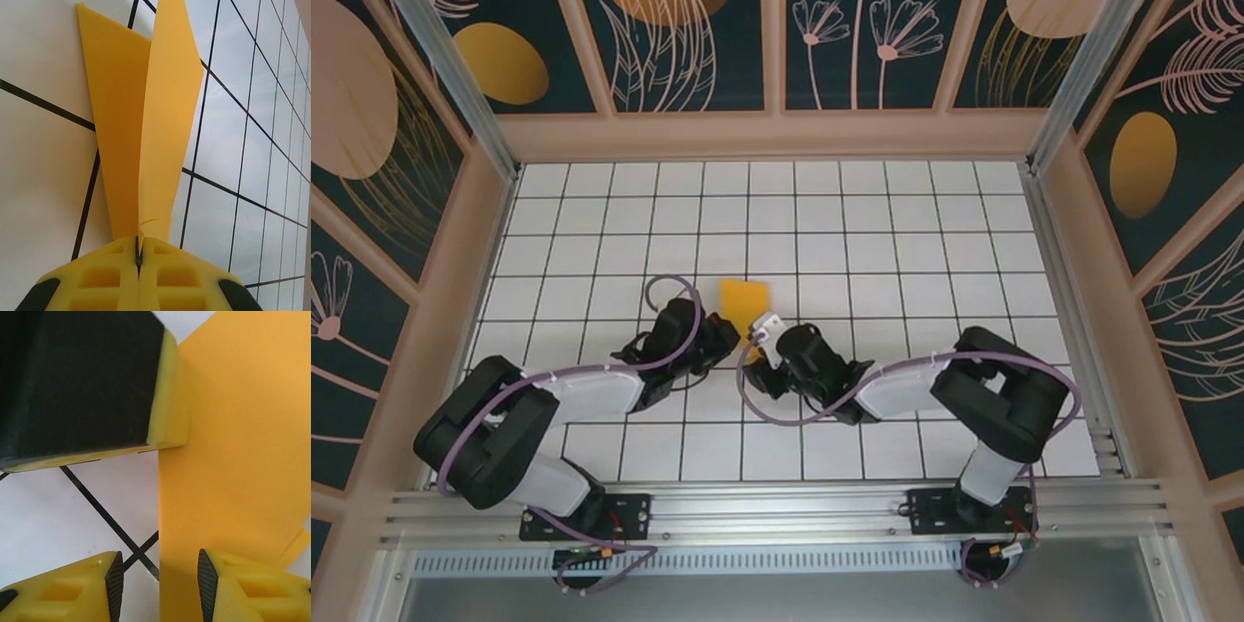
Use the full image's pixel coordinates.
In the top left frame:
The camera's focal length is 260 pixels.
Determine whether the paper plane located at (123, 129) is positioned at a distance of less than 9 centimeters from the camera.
No.
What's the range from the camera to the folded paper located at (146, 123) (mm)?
139 millimeters.
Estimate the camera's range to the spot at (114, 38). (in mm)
132 millimeters.
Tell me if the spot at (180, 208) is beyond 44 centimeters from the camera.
No.
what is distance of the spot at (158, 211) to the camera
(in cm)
15.4 centimeters.
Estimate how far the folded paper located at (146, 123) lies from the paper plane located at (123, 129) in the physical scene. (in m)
0.014 meters.
